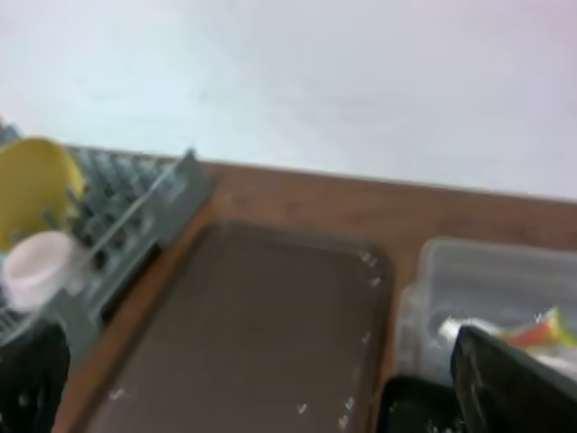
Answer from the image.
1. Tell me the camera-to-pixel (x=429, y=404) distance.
399 mm
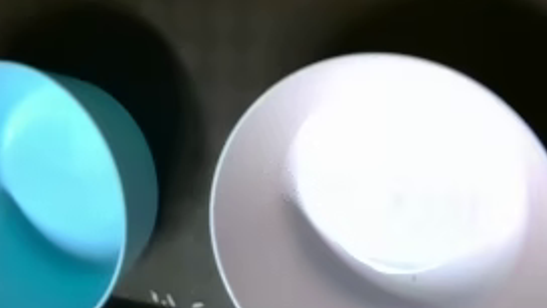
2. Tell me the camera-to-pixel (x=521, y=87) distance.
236 mm
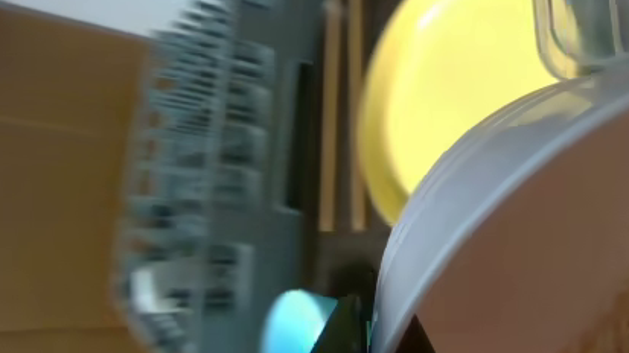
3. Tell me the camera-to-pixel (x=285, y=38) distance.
485 mm
